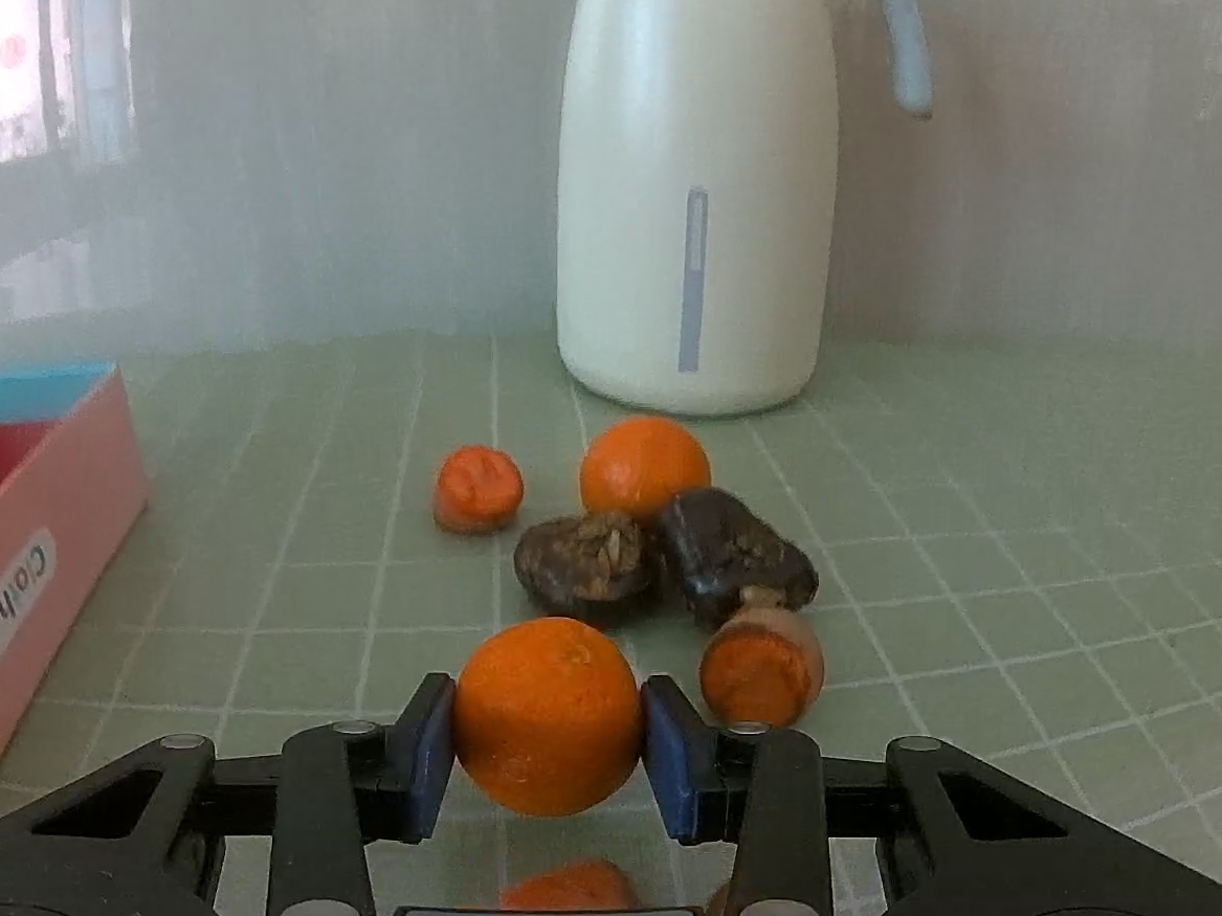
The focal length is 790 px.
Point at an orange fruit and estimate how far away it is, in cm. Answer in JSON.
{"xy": [548, 710], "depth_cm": 12.0}
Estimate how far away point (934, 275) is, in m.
0.43
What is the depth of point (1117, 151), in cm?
38.7
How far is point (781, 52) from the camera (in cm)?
26.8
